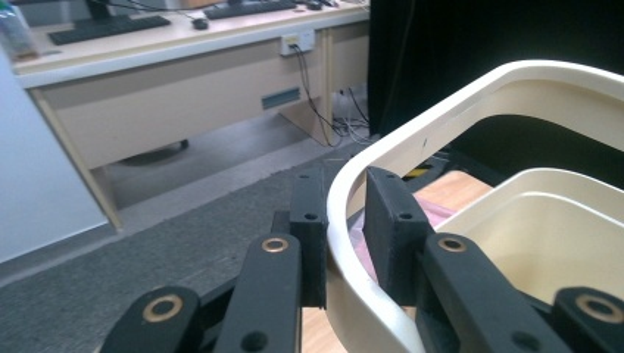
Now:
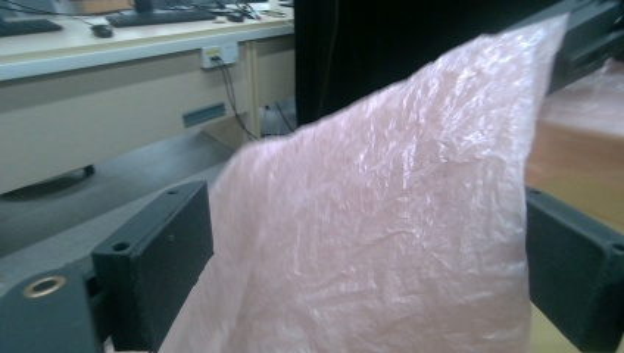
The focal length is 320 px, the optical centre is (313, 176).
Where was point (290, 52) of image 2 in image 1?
[364, 38]
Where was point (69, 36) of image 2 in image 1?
[175, 29]
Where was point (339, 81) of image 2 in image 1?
[412, 68]
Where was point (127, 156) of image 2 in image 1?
[214, 133]
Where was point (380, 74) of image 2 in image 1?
[457, 60]
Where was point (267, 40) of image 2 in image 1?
[343, 27]
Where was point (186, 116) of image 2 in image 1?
[264, 100]
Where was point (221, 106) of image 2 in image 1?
[296, 91]
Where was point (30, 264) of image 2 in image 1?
[140, 216]
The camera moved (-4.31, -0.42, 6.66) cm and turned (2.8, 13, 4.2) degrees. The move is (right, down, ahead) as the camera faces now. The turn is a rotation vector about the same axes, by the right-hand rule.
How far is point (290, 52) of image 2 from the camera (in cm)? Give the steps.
In image 1: (364, 38)
Lens distortion: small
With the camera's turn undone = (364, 38) rotated by (-2.8, -13, -4.2) degrees = (281, 56)
Shift in x = 281 - 290 = -9 px, too small to triangulate
Depth by eye ≈ 164.4 cm
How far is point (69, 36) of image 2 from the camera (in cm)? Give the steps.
In image 1: (175, 29)
Lens distortion: small
With the camera's turn undone = (175, 29) rotated by (-2.8, -13, -4.2) degrees = (70, 43)
Shift in y = 43 - 36 = 7 px, too small to triangulate
Depth by eye ≈ 108.9 cm
